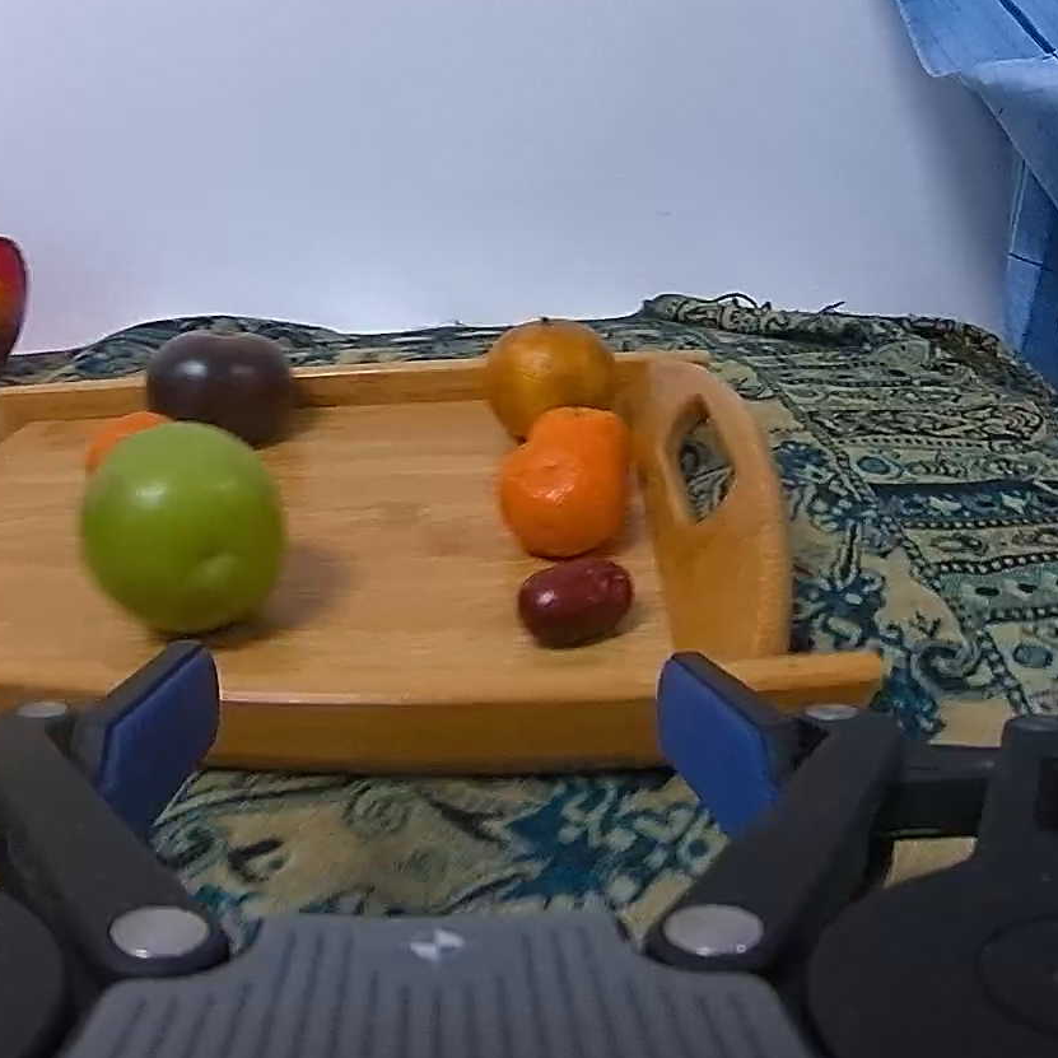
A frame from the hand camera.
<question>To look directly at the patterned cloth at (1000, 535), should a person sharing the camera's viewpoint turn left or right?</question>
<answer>right</answer>
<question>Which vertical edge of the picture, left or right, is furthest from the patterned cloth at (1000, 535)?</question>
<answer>left</answer>
